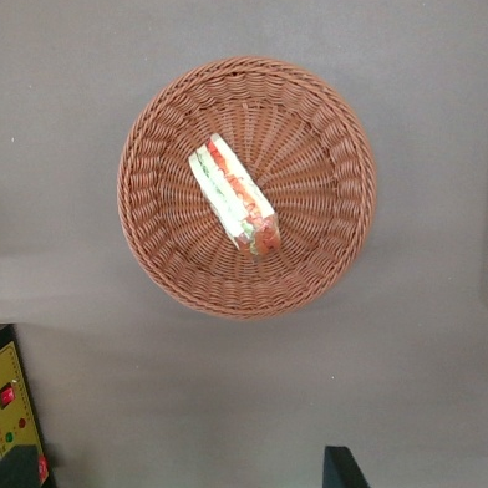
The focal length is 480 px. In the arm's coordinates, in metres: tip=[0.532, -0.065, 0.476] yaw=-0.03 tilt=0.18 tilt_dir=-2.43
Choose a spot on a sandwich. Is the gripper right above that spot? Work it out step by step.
Sandwich: pixel (234, 193)
Spot straight below the gripper: (253, 247)
Error right in the picture ≈ -0.021 m
Error up in the picture ≈ 0.059 m
Picture right, in the arm's axes = (cos(yaw), sin(yaw)) = (cos(-0.03), sin(-0.03)) = (1.000, -0.030)
Picture up, in the arm's axes = (-sin(yaw), cos(yaw)) = (0.030, 1.000)
Move = error right * picture right + error up * picture up = -0.021 * (1.000, -0.030) + 0.059 * (0.030, 1.000) = (-0.019, 0.060) m
Target = tip + move = (0.532, -0.065) + (-0.019, 0.060) = (0.513, -0.005) m
Length of the move = sqrt((-0.019)^2 + 0.060^2) = 0.063 m
Lined up (within 0.02 m)? 0.063 >= 0.02, so no
